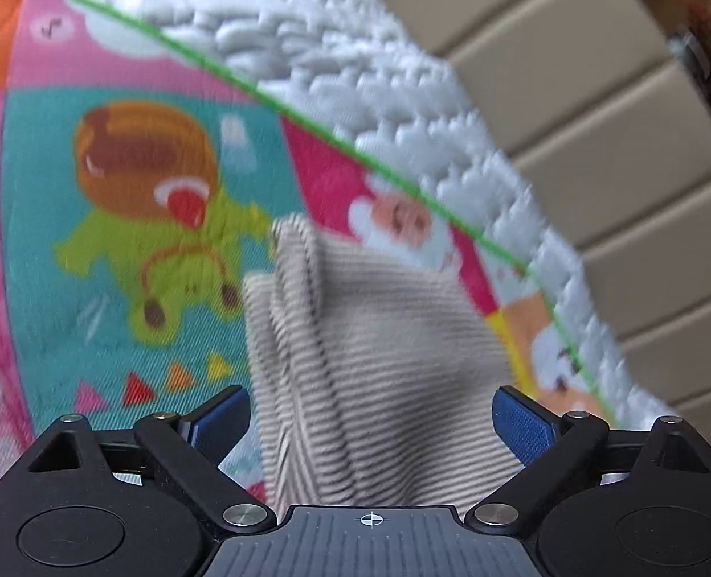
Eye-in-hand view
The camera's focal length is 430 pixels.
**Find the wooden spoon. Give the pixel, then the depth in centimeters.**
I don't see any wooden spoon in this image.

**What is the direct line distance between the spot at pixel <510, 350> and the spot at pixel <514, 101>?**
approx 38.6cm

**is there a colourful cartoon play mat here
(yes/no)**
Yes

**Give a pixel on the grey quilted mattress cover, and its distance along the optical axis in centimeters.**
<339, 53>, 38.9cm

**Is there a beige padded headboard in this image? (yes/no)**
Yes

